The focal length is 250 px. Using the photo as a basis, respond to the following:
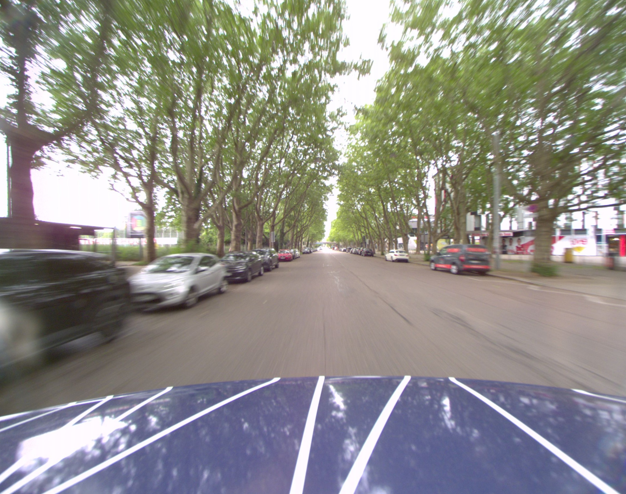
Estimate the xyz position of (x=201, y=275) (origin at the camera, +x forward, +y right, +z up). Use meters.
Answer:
(7.57, -3.25, -0.85)

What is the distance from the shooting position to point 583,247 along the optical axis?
38.3 metres

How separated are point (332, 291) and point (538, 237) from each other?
11.4 meters

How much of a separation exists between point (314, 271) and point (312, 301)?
9.30 metres

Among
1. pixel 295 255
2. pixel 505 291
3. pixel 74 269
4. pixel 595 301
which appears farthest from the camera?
pixel 295 255

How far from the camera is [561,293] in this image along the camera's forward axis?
30.3 feet

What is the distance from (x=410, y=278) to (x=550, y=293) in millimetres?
5471

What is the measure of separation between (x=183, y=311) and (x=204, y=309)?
30.0 inches

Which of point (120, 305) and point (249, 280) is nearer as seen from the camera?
point (120, 305)

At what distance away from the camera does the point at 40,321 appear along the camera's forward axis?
11.2 feet

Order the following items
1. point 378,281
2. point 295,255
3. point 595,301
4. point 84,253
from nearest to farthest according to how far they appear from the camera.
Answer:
point 595,301 < point 378,281 < point 84,253 < point 295,255

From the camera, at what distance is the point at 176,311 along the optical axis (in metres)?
6.70

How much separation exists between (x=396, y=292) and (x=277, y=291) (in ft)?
15.0

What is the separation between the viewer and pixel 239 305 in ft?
25.9

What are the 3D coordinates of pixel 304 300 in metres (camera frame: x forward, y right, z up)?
(8.13, -0.26, -1.72)

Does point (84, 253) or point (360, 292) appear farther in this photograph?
point (84, 253)

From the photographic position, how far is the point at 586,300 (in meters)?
7.92

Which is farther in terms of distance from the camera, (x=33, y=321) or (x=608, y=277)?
(x=608, y=277)

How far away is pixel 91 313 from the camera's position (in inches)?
163

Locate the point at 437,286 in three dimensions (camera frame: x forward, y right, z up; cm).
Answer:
(1025, 516, -164)

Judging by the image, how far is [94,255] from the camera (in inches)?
946

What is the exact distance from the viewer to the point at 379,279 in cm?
1250

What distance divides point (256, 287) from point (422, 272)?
10.6 meters
